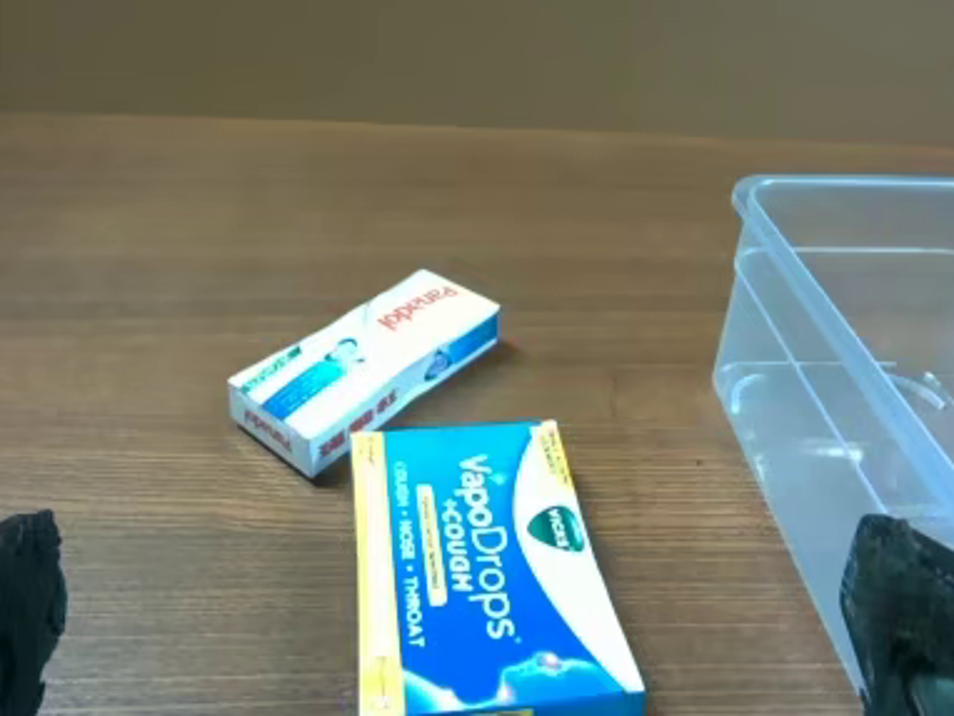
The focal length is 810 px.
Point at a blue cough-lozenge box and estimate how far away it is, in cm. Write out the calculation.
Position in the image: (488, 619)
Opposite edges: (359, 575), (596, 567)
Size in the image = sqrt((596 - 359)^2 + (575 - 567)^2) = 237 px
True size: about 7.5 cm
Distance = focal length * true size / size in the image = 810 * 7.5 / 237 = 25.6 cm
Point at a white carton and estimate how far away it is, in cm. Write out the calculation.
Position in the image: (320, 392)
Opposite edges: (336, 322), (400, 408)
Size in the image = sqrt((400 - 336)^2 + (408 - 322)^2) = 107 px
True size: about 4.7 cm
Distance = focal length * true size / size in the image = 810 * 4.7 / 107 = 35.6 cm
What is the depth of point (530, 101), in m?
0.609
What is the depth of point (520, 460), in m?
0.294
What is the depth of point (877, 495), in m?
0.240
